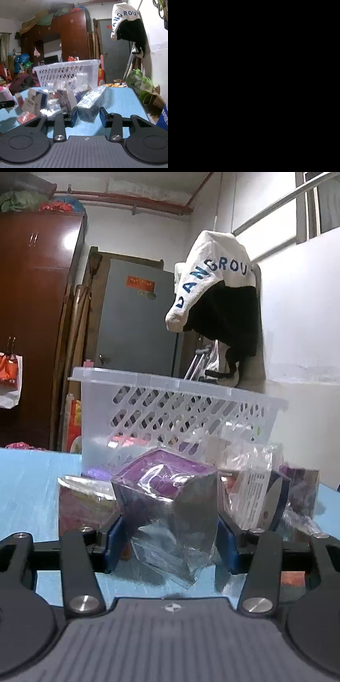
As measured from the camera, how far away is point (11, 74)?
9.453 feet

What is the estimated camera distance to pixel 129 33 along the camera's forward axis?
99.4 centimetres

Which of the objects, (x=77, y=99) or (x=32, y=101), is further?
(x=77, y=99)

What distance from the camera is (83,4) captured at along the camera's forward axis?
2.39m

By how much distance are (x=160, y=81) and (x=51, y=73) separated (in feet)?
3.01

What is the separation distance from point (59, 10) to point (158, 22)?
111.45 inches

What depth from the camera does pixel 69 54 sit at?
2.52 metres

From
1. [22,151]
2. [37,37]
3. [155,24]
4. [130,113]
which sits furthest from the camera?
[37,37]

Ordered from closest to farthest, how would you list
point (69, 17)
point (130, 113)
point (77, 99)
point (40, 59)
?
point (130, 113), point (77, 99), point (69, 17), point (40, 59)

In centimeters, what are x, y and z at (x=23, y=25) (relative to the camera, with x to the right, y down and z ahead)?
(-242.7, -232.6, 276.0)

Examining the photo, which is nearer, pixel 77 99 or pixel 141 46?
pixel 77 99

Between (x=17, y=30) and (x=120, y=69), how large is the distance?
4.33 meters

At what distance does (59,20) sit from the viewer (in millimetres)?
2343

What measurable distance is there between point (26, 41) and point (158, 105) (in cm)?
397.3

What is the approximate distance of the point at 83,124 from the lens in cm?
19.9

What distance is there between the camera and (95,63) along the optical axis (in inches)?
12.22

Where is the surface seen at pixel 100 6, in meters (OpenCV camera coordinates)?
(0.502, -2.534, 2.362)

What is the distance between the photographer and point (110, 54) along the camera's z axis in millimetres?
2510

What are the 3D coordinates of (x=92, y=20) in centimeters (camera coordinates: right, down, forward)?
(24.7, -200.7, 257.5)

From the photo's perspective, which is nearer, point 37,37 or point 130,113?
point 130,113

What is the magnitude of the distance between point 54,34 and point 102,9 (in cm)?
172.7

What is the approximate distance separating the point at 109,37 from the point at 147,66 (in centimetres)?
169.8

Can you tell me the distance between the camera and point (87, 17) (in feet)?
7.57
